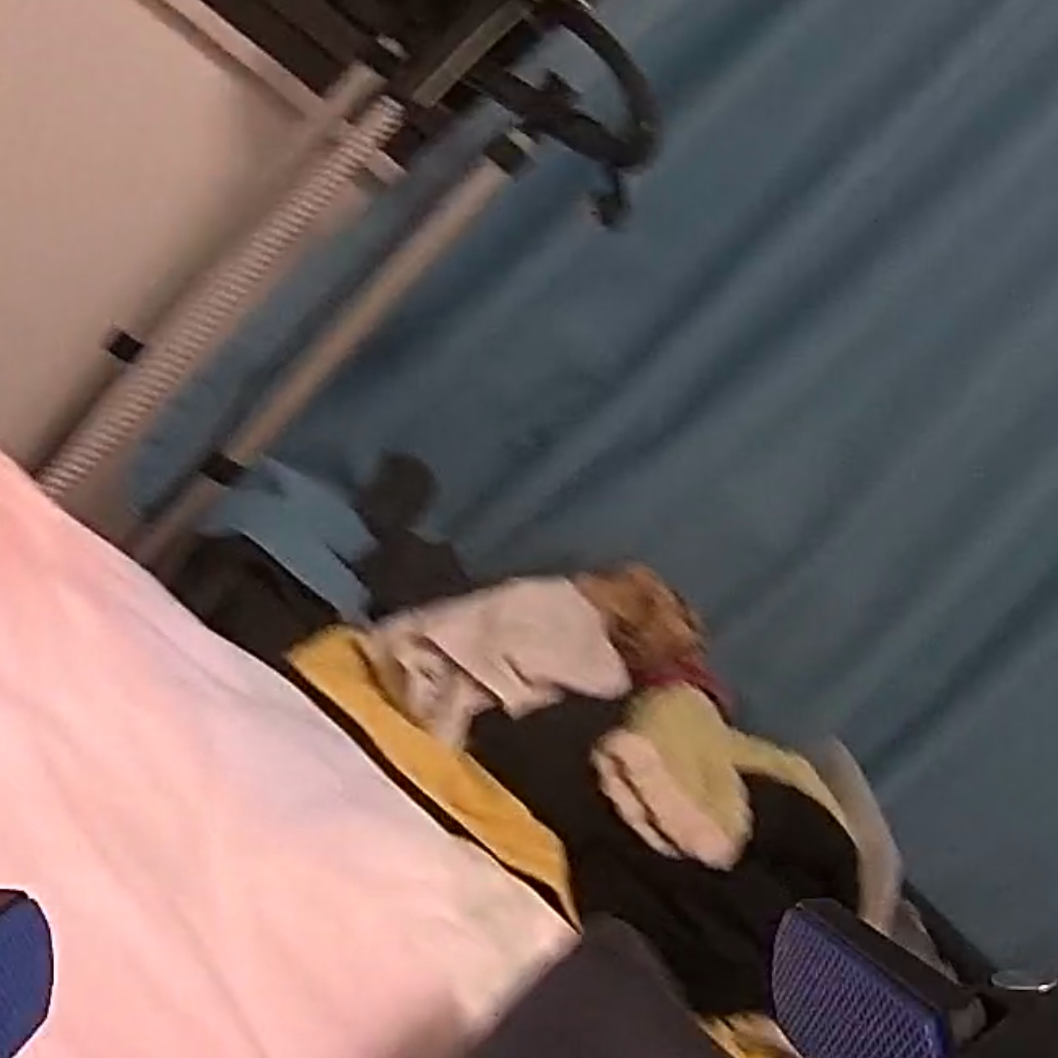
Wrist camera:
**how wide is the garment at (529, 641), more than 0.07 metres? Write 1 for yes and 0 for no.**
1

